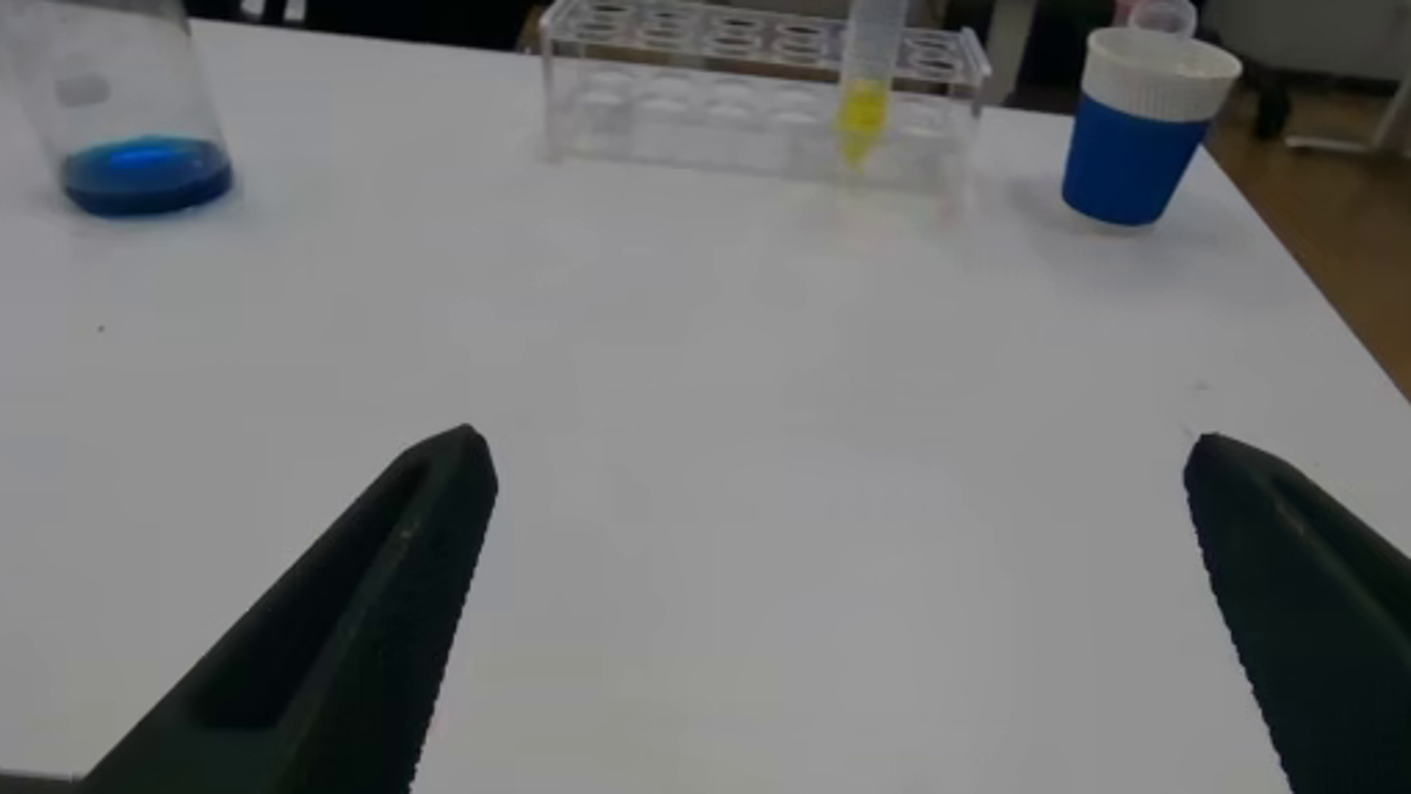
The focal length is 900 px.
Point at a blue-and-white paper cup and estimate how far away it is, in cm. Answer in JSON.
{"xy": [1157, 76], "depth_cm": 44.1}
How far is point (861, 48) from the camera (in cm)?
47.1
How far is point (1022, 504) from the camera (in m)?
0.333
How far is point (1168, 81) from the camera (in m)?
0.442
